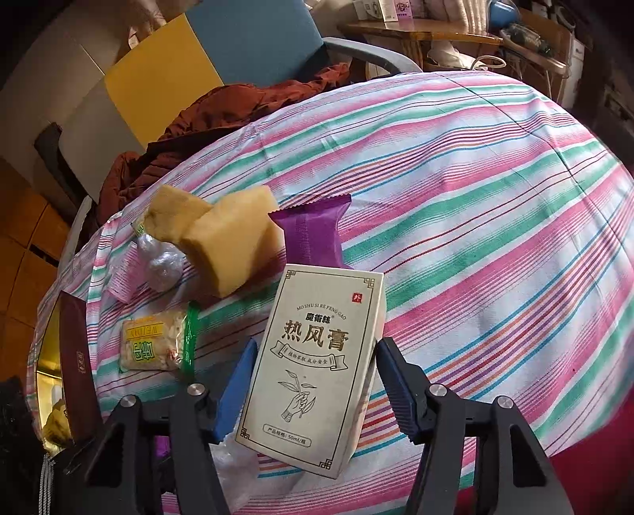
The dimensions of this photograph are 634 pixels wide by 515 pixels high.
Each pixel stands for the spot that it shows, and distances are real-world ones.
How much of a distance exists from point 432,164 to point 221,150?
10.89 inches

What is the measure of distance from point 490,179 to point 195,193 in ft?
1.066

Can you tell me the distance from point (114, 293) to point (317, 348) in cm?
24.0

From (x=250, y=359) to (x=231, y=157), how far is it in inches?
10.66

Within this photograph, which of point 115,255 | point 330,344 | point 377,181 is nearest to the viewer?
point 330,344

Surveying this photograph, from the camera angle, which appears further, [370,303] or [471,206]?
[471,206]

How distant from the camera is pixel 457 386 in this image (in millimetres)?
116

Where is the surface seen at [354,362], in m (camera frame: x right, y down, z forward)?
(0.016, 0.035, 0.096)

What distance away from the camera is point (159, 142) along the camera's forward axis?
376 millimetres

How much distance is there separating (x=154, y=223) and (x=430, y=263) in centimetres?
19.9

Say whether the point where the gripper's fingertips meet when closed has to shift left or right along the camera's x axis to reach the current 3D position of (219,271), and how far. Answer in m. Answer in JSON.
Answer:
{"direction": "left", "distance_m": 0.063}

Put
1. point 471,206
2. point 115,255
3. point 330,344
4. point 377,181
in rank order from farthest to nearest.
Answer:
point 115,255 > point 377,181 > point 471,206 > point 330,344

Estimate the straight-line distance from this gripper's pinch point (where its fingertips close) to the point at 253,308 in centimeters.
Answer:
6.9

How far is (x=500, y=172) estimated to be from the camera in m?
0.164

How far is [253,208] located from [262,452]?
142 millimetres

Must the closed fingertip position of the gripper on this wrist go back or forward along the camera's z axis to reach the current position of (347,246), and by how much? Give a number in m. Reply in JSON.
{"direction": "forward", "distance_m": 0.050}

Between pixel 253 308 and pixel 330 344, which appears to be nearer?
pixel 330 344

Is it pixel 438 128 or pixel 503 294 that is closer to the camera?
pixel 503 294

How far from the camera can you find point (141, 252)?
19.3 cm

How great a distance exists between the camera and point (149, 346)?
163 mm

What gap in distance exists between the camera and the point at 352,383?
3.61 inches

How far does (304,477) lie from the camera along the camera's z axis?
0.373ft

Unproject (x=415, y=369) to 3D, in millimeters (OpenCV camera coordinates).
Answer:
(40, 36, 86)

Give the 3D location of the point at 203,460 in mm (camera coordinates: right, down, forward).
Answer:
(-29, 47, 45)

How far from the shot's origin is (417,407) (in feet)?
0.222

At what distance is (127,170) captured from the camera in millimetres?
429

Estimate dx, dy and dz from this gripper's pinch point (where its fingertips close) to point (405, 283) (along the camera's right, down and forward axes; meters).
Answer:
(0.057, -0.033, 0.022)
